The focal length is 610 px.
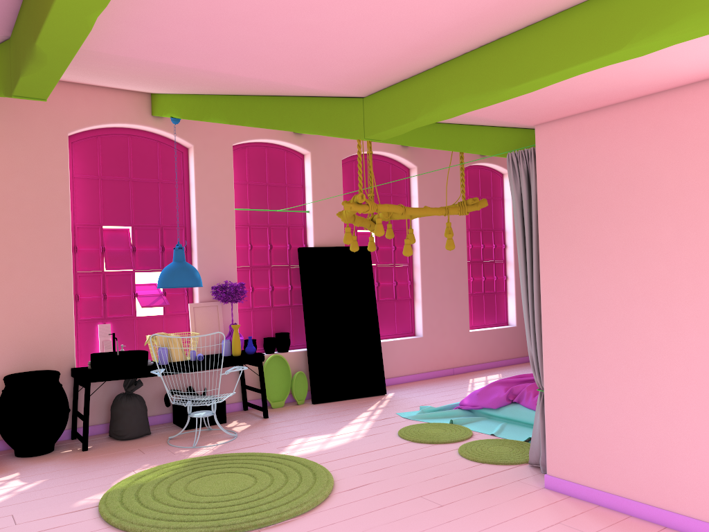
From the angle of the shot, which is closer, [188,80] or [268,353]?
[188,80]

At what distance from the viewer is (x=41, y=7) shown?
2.11 meters

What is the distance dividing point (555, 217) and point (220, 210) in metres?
4.77

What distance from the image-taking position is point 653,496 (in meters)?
4.23

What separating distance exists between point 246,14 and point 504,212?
377 inches

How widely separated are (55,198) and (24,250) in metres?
0.68

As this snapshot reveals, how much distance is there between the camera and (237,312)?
8.29m

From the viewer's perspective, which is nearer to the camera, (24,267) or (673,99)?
(673,99)

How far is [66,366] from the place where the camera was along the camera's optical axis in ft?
23.2

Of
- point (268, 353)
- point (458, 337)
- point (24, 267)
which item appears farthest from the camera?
point (458, 337)

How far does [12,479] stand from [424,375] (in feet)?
20.4

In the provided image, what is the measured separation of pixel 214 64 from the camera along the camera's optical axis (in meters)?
3.30

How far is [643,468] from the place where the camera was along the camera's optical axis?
4.29 metres

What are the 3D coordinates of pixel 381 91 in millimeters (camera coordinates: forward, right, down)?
(3859, 168, -1139)

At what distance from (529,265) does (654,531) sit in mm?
2125

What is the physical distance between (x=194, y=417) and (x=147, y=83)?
351 centimetres

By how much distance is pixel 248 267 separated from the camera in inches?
339

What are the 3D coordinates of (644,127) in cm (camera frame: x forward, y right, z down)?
(421, 199, -100)

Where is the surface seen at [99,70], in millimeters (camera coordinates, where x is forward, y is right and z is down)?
(4458, -1852, -1472)

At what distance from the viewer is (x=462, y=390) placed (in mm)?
9143

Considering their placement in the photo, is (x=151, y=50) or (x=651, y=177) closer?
(x=151, y=50)

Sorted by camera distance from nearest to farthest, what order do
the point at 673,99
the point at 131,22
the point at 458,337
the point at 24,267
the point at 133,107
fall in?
the point at 131,22 → the point at 673,99 → the point at 24,267 → the point at 133,107 → the point at 458,337

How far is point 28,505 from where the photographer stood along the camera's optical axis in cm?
497
